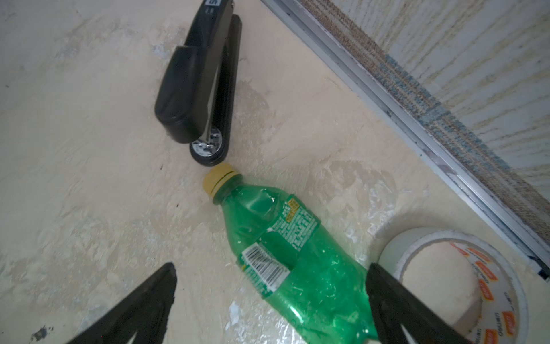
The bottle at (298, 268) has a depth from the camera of 14 cm.
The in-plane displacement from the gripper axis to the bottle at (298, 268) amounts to 2 cm right and 3 cm down.
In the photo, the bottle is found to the right of the gripper.
